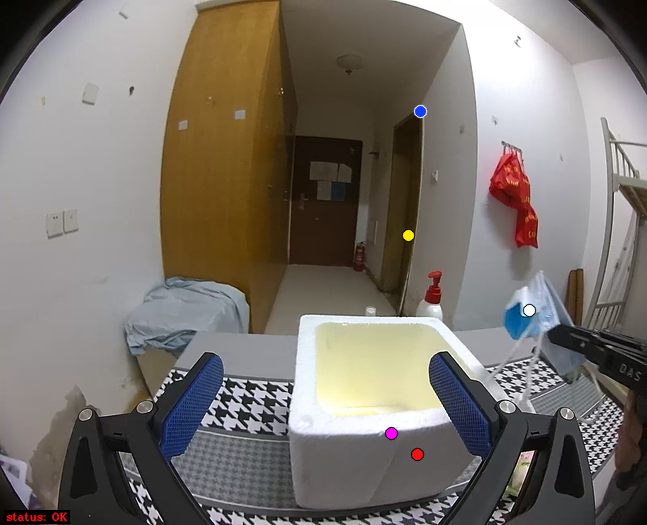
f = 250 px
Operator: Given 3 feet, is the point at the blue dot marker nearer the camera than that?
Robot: no
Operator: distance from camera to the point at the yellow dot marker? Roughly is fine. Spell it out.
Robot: eight feet
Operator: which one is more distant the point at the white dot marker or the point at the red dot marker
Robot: the point at the red dot marker
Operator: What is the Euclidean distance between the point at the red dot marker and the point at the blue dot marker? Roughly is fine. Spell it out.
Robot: eight feet
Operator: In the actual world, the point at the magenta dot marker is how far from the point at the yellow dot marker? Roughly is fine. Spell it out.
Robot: eight feet
